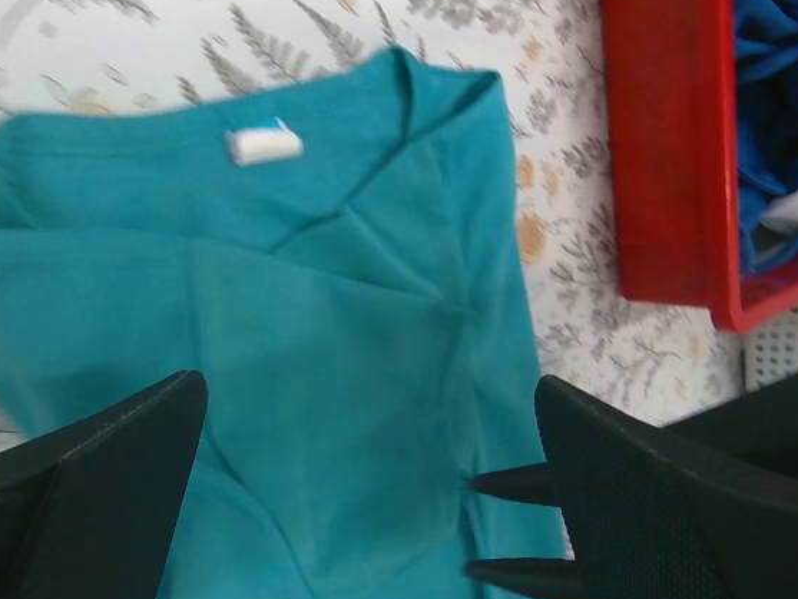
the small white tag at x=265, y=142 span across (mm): 13
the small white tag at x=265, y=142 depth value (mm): 213
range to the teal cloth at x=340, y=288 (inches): 9.3
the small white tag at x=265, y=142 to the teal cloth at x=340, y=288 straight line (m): 0.065
